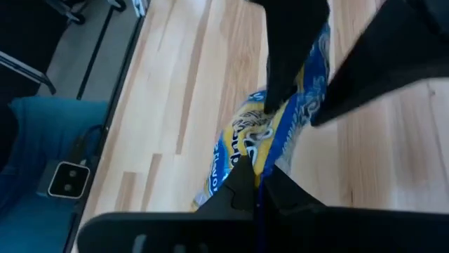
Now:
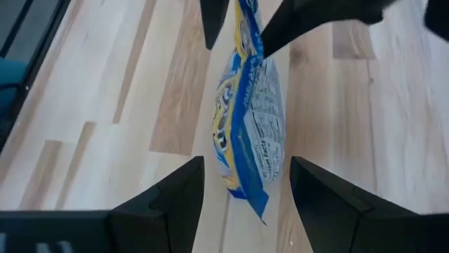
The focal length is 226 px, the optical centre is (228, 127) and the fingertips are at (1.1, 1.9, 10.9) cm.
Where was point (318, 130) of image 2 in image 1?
[375, 150]
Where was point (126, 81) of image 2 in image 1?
[184, 114]
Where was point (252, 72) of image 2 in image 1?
[296, 112]
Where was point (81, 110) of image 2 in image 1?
[149, 144]
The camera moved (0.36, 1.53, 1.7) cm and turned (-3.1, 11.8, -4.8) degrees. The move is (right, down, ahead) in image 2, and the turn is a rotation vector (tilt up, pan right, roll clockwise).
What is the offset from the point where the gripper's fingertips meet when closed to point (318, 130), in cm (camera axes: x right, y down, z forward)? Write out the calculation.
In image 1: (375, 150)
Lens distortion: small
Without the rotation = (375, 150) rotated by (3.1, -11.8, 4.8) degrees = (314, 145)
Shift in y = 145 - 130 = 15 px
Pixels from centre = 145 - 127 = 18 px
Depth = (focal length * move down - pixels from centre * move ahead) / shift = (226 * 1.53 - 18 * 1.7) / 15 = (345.78 - 30.6) / 15 = 315.18 / 15 = 21.0 cm
Right of the camera = (x - centre x) * depth / focal length = (318 - 228) * 21.0 / 226 = 8.4 cm
Down from the camera = (y - centre y) * depth / focal length = (130 - 127) * 21.0 / 226 = 0.3 cm
From the fingertips = (right, down, depth) - fingertips = (8.4, 0.3, 21.0) - (1.1, 1.9, 10.9) = (7.3, -1.6, 10.1) cm
Is that point where the fingertips would close? no
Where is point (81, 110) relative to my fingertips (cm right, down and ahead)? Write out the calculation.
In image 1: (149, 144)
Lens distortion: small
Without the rotation = (149, 144) rotated by (3.1, -11.8, 4.8) degrees = (91, 123)
Shift in y = 123 - 110 = 13 px
Pixels from centre = 123 - 127 = -4 px
Depth = (focal length * move down - pixels from centre * move ahead) / shift = (226 * 1.53 - (-4) * 1.7) / 13 = (345.78 - (-6.8)) / 13 = 352.58 / 13 = 27.1 cm
Right of the camera ≈ -17.8 cm
Down from the camera ≈ -2.0 cm
From the fingertips = (right, down, depth) - fingertips = (-17.8, -2.0, 27.1) - (1.1, 1.9, 10.9) = (-18.9, -3.9, 16.2) cm
Is that point where the fingertips would close? no
